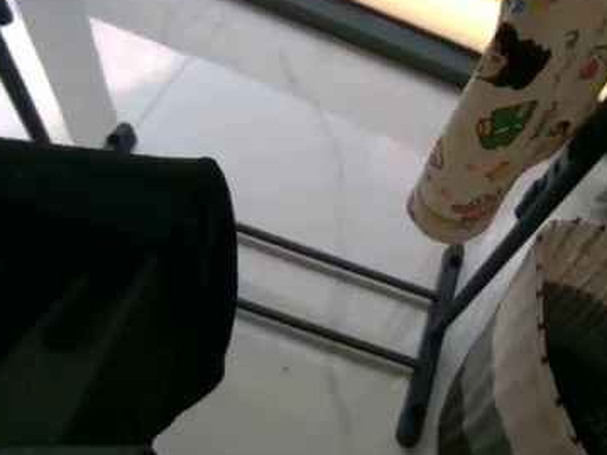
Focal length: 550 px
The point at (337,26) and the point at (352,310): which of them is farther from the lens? The point at (337,26)
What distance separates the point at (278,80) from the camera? About 1.061 metres
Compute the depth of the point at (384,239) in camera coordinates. About 0.939 metres
